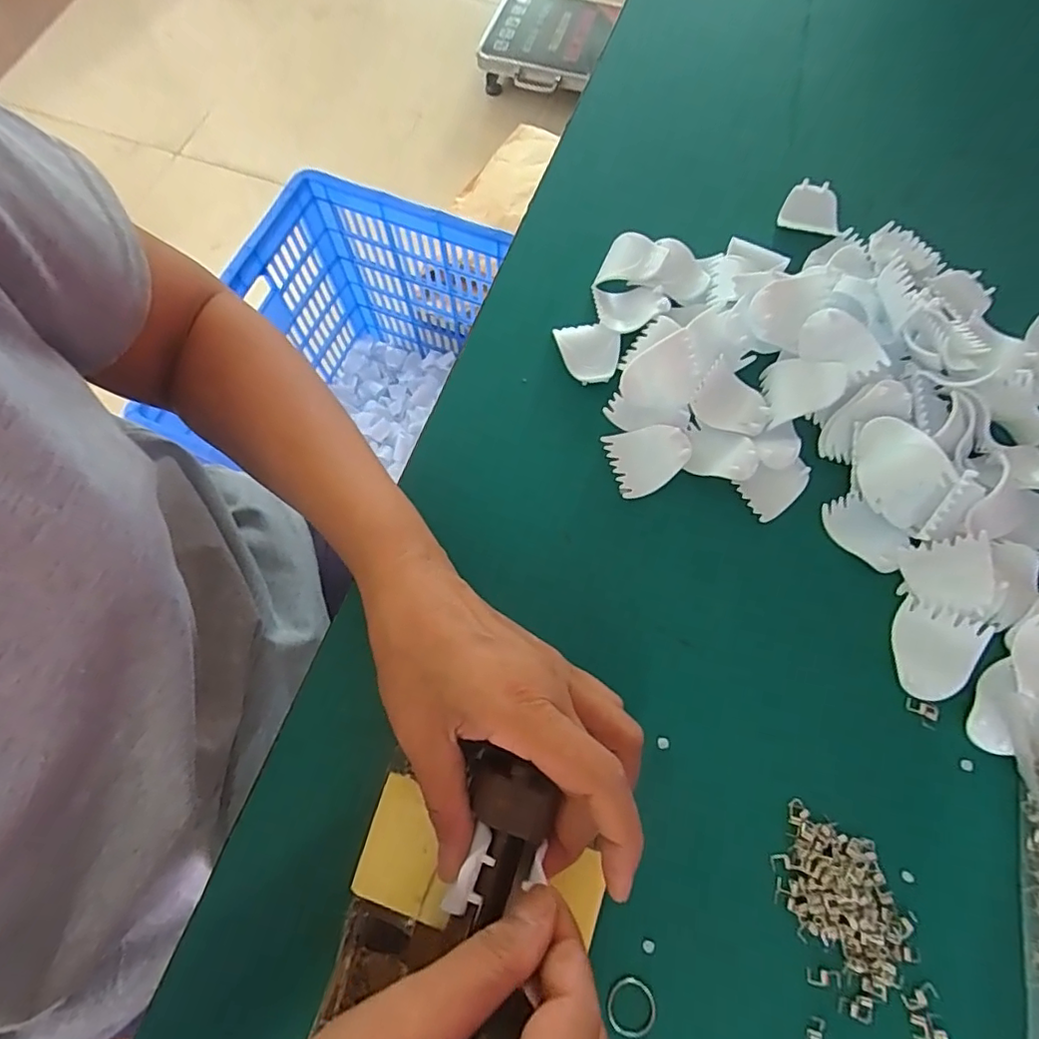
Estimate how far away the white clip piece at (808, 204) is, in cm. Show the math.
Edges: (776, 217), (837, 217)
Physical size ≈ 4.2 cm
Apparent size = 837 - 776 = 61 px
Focal length ≈ 570 px
Depth = focal length × physical size / apparent size = 570 × 4.2 / 61 = 39.2 cm
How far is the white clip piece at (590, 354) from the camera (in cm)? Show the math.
Edges: (553, 336), (621, 336)
Physical size ≈ 4.1 cm
Apparent size = 621 - 553 = 68 px
Depth = focal length × physical size / apparent size = 570 × 4.1 / 68 = 34.4 cm
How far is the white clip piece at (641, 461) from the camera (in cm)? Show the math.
Edges: (613, 472), (691, 446)
Physical size ≈ 4.7 cm
Apparent size = √((691 - 613)² + (472 - 446)²) = 82 px
Depth = focal length × physical size / apparent size = 570 × 4.7 / 82 = 32.7 cm
